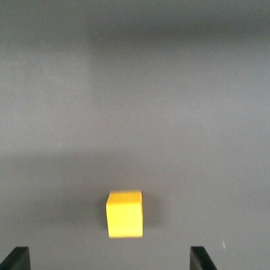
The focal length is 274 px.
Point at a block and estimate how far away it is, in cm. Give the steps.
Location: (124, 214)
Edge pixels: (123, 191), (125, 237)
Apparent span = sqrt((125 - 123)**2 + (237 - 191)**2) = 46 px
Physical span ~ 7.1 cm
Distance = focal length * physical span / apparent span = 274 * 7.1 / 46 = 42.3 cm
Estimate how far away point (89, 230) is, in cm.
45.4
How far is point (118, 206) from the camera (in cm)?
38.5
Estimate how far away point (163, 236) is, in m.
0.45
